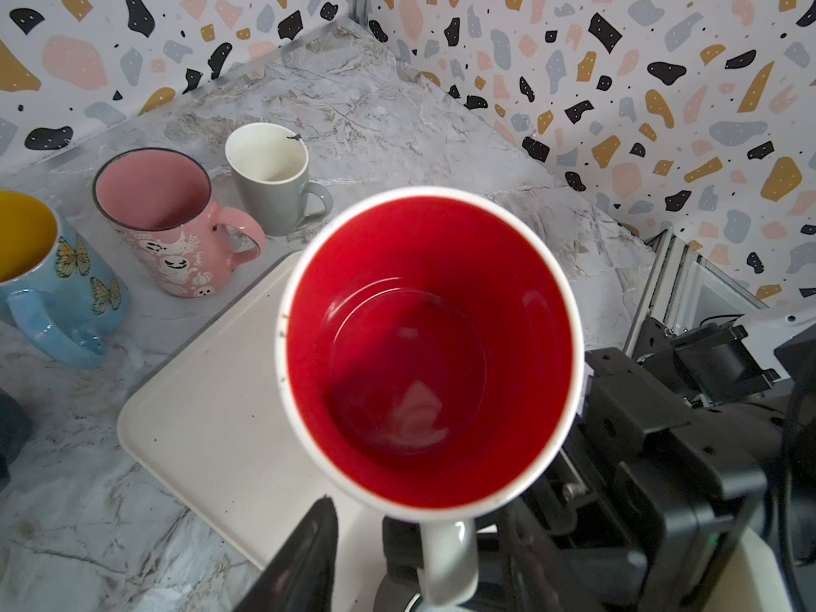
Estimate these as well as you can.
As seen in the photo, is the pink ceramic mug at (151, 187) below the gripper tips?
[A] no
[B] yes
A

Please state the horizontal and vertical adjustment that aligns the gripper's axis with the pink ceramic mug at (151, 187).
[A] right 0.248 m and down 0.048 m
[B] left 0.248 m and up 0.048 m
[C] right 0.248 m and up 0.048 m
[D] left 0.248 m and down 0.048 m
B

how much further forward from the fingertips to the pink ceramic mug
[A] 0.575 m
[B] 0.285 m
B

